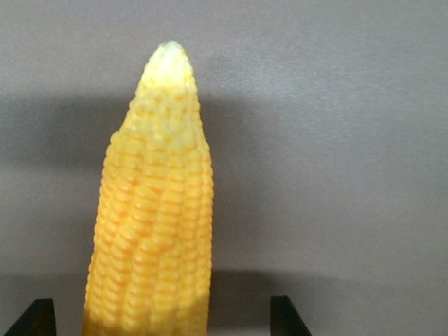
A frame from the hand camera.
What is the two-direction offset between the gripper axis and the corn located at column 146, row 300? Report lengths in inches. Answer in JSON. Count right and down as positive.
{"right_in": -0.1, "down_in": -0.8}
